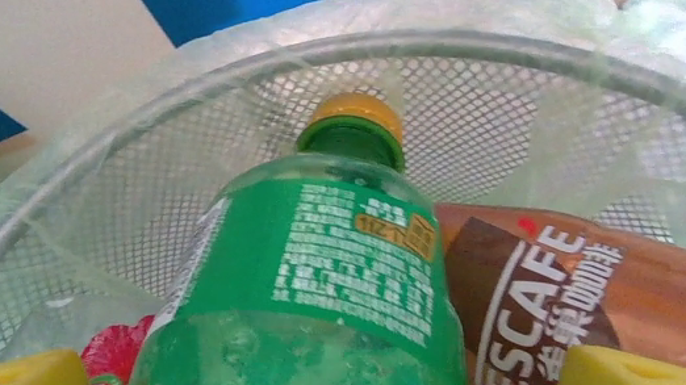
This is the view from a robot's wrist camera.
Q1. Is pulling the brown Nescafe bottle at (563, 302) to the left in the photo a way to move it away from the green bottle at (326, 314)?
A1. no

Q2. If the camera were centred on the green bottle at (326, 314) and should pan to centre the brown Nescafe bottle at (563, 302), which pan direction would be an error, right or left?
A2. left

